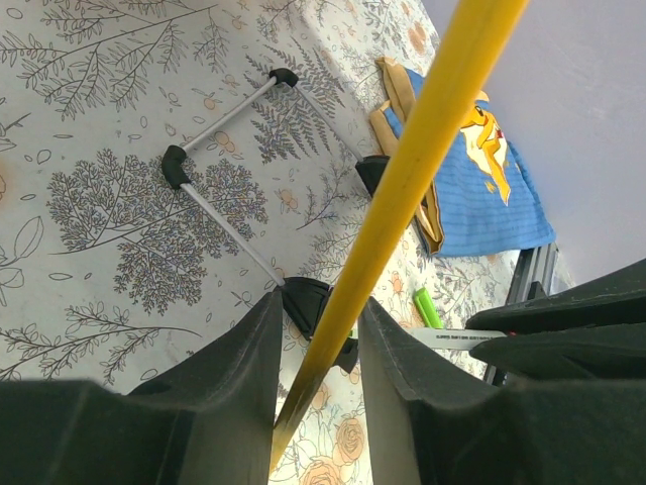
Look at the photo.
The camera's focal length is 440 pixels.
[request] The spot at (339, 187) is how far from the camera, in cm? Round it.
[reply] around 36 centimeters
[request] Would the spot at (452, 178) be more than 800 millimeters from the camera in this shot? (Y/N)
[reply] N
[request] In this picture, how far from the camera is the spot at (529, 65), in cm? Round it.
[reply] around 70 centimeters
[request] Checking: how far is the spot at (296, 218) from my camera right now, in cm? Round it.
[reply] around 31 centimeters
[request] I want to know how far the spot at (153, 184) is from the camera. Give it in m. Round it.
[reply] around 0.24 meters
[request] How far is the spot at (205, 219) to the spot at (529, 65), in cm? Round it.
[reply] around 67 centimeters
